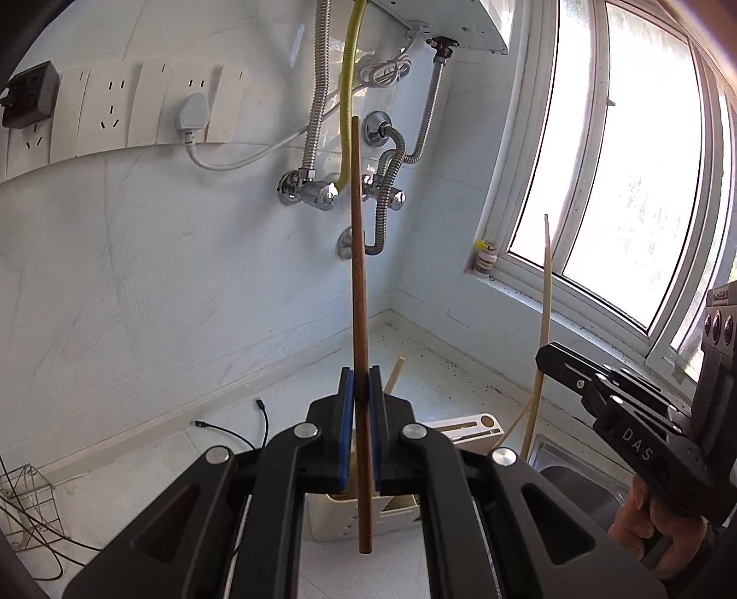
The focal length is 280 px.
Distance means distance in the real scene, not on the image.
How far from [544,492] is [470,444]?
257 millimetres

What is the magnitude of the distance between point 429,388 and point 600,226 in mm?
563

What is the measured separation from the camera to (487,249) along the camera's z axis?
572 mm

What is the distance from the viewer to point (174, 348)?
31.2 centimetres

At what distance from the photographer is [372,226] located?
52.3cm

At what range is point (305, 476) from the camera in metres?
0.063

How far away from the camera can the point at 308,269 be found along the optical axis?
45.1 cm

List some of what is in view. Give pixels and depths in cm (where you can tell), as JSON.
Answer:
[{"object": "wire rack", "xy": [28, 507]}, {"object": "window", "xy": [622, 184]}, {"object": "dark brown chopstick", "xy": [358, 277], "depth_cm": 13.1}, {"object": "pale chopstick", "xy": [544, 323]}, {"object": "cream utensil holder", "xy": [461, 429], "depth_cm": 28.1}]

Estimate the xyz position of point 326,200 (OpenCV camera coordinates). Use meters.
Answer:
(-0.044, -0.126, 0.309)

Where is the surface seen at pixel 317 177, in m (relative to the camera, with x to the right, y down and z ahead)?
(-0.067, -0.186, 0.365)

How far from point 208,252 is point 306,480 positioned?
31.3 cm

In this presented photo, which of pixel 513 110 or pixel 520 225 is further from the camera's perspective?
pixel 520 225

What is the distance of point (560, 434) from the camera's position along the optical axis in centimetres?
49.6

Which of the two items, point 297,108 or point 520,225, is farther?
point 520,225

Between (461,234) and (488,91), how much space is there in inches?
13.44

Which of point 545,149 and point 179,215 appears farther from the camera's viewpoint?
point 545,149

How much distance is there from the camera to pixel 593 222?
48.0 cm

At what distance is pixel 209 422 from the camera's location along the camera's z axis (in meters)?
0.385
